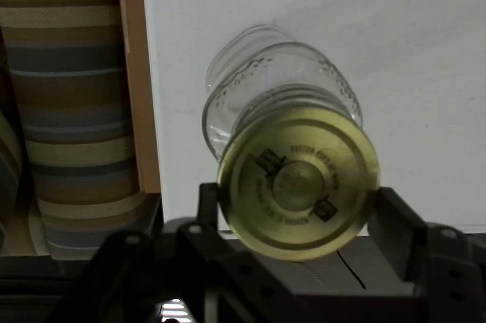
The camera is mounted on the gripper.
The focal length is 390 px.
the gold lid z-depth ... 154mm.
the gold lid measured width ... 64mm.
